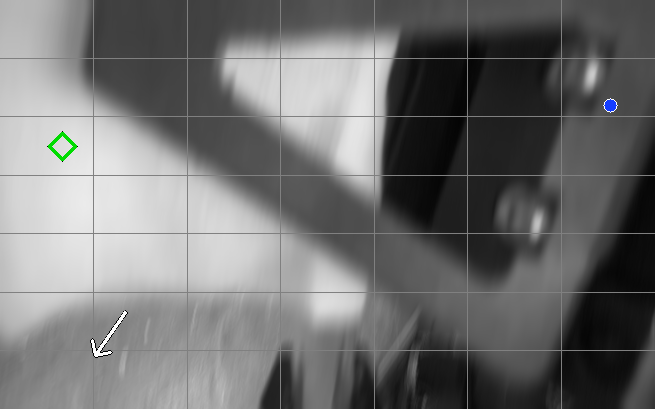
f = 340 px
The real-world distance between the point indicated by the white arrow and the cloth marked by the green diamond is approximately 8 inches.
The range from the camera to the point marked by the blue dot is 2 inches.
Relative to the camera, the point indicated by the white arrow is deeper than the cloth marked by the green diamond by 6 inches.
